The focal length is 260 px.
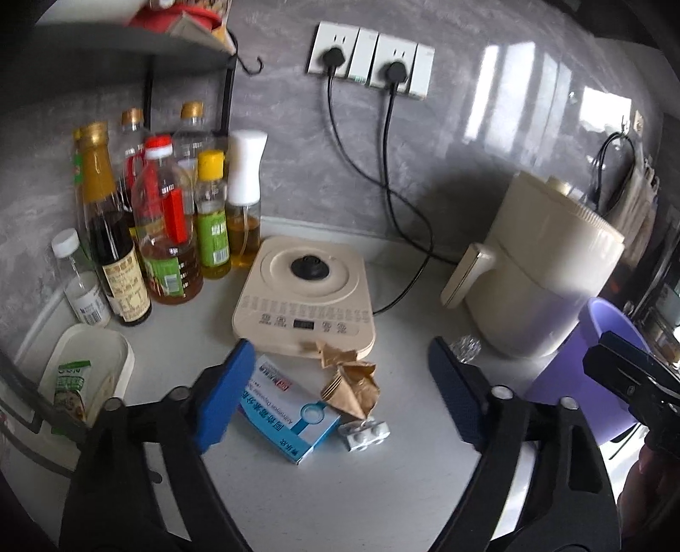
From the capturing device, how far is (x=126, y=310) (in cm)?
24.0

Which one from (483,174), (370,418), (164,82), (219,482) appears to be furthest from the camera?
(483,174)

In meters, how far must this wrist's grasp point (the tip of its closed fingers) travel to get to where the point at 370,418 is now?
0.162

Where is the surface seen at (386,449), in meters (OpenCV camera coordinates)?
(0.047, 0.177, 0.216)

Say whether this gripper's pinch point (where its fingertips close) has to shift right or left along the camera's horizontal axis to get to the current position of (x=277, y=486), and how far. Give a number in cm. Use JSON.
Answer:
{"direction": "left", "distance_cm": 5.4}

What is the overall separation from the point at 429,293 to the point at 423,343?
0.121 m

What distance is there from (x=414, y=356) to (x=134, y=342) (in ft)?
1.187

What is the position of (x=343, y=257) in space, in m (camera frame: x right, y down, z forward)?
(0.006, -0.026, 0.426)

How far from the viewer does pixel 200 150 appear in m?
0.284

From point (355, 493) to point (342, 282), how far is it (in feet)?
0.903

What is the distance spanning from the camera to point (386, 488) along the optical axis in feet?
0.592

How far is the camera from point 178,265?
28.0cm

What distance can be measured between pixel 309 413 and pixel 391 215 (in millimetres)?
336

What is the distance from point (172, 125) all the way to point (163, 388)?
39.2 cm

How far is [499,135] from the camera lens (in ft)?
1.128

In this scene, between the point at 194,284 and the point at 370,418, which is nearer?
the point at 370,418

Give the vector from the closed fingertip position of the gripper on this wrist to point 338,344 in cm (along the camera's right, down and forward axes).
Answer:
(0.0, 4.5, 15.4)

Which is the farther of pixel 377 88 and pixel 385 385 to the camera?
pixel 377 88

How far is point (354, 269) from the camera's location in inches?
15.96

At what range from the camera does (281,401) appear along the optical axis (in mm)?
221

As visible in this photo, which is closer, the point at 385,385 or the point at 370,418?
the point at 370,418

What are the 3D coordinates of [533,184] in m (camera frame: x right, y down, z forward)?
(0.269, -0.123, 0.274)

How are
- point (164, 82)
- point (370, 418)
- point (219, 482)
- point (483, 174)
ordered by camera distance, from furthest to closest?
point (483, 174)
point (164, 82)
point (370, 418)
point (219, 482)

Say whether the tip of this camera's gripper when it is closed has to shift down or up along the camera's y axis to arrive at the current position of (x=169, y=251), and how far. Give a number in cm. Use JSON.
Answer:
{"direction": "up", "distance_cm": 6.0}

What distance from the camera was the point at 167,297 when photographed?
11.54 inches

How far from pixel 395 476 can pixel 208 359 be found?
0.237 metres

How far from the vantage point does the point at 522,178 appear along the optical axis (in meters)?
0.299
